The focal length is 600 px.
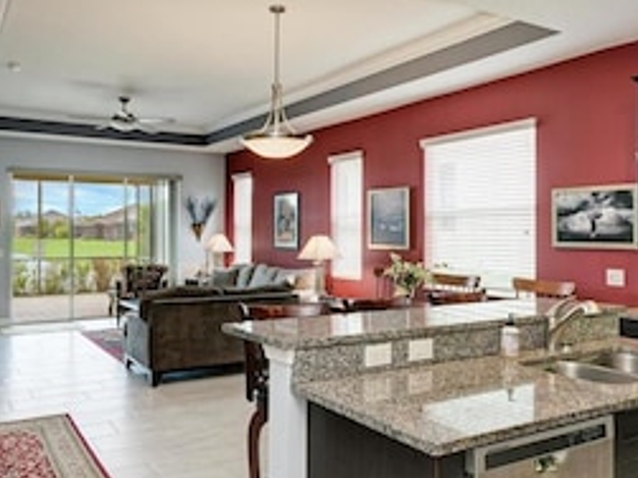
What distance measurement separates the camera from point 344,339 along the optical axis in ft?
7.09

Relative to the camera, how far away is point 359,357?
87.3 inches

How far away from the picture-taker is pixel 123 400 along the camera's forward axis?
4.95 metres

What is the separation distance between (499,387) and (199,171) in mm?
8712

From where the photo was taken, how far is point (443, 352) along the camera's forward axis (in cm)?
246

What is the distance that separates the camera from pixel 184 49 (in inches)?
210

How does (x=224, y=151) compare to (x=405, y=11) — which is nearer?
(x=405, y=11)

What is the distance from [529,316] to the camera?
2750mm

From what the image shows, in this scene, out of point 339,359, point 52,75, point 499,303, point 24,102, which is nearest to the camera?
point 339,359

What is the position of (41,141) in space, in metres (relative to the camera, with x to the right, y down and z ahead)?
(-4.32, -1.51, 8.79)

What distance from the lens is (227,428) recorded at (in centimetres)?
433

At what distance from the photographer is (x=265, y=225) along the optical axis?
910cm

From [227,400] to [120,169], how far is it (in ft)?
18.8

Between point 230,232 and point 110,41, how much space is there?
5.44 meters

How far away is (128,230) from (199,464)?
6.86 meters

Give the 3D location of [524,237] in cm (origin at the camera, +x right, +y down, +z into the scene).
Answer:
(172, -2, 535)

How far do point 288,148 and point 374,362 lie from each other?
3.15 m

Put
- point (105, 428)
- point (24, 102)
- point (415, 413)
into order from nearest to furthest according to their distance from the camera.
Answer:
point (415, 413)
point (105, 428)
point (24, 102)

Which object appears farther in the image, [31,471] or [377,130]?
[377,130]

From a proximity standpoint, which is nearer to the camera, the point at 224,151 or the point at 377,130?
the point at 377,130

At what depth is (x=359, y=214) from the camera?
7230 millimetres

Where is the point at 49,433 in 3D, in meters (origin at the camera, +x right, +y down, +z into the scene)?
(-1.94, 1.38, 4.09)

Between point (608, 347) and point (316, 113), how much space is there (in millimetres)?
4739
